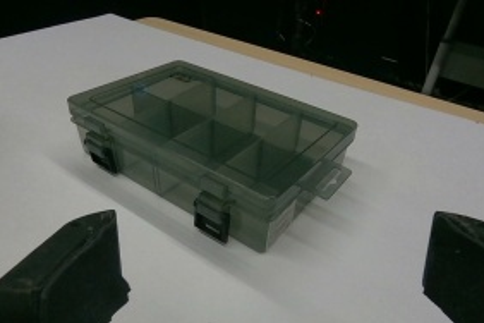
1. Quick one: depth of the box? Give it in centimeters. A rough figure will do.
31 cm.
2. wondering how long the box is
Give it in centimeters. A rough figure will do.
21 cm.
